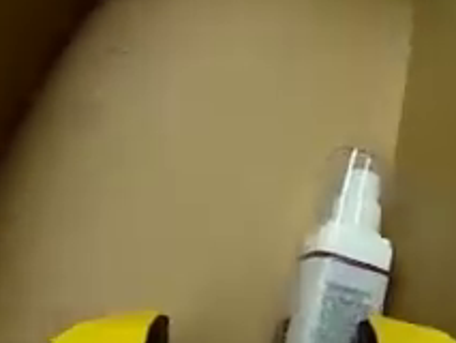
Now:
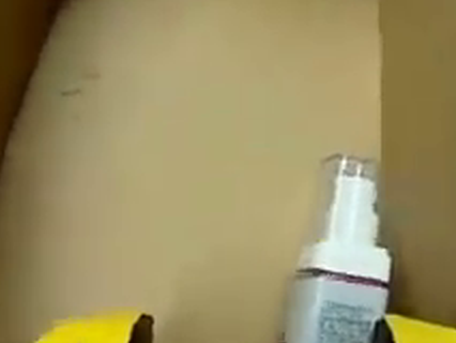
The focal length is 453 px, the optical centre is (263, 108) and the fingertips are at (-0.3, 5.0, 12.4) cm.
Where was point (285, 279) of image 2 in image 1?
[294, 262]
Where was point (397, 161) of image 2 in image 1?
[416, 162]
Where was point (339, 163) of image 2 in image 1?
[349, 154]
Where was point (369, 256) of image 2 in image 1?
[372, 244]
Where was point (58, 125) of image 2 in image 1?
[89, 96]
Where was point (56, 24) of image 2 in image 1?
out of view
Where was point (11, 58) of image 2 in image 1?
[55, 23]
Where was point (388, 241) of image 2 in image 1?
[391, 233]
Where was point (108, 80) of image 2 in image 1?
[146, 59]
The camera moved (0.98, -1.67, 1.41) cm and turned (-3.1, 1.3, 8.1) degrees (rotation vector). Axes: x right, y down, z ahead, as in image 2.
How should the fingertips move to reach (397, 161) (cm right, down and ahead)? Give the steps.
In image 1: (416, 162)
Lens distortion: small
Corrected for the turn = (416, 162) rotated by (3.1, -1.3, -8.1) degrees = (408, 116)
Parallax in y = 116 - 161 = -45 px
Pixels from centre = 116 - 108 = 8 px
Depth = (focal length × move down - pixels from centre × move ahead) / parallax = (453 × (-1.67) - 8 × 1.41) / (-45) = (-756.51 - 11.28) / (-45) = -767.79 / (-45) = 17.1 cm
Right of the camera ≈ 5.2 cm
Down from the camera ≈ 2.1 cm
Offset = (right, down, depth) - fingertips = (5.2, 2.1, 17.1) - (-0.3, 5.0, 12.4) = (5.5, -2.9, 4.7) cm
Between the fingers? no
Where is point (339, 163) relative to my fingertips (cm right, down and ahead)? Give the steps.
In image 1: (349, 154)
Lens distortion: small
Corrected for the turn = (349, 154) rotated by (3.1, -1.3, -8.1) degrees = (342, 118)
Parallax in y = 118 - 163 = -45 px
Pixels from centre = 118 - 108 = 10 px
Depth = (focal length × move down - pixels from centre × move ahead) / parallax = (453 × (-1.67) - 10 × 1.41) / (-45) = (-756.51 - 14.1) / (-45) = -770.61 / (-45) = 17.1 cm
Right of the camera = (x - centre x) × depth / focal length = (339 - 263) × 17.1 / 453 = 2.9 cm
Down from the camera = (y - centre y) × depth / focal length = (163 - 108) × 17.1 / 453 = 2.1 cm
Offset = (right, down, depth) - fingertips = (2.9, 2.1, 17.1) - (-0.3, 5.0, 12.4) = (3.2, -2.9, 4.7) cm
Between the fingers? no
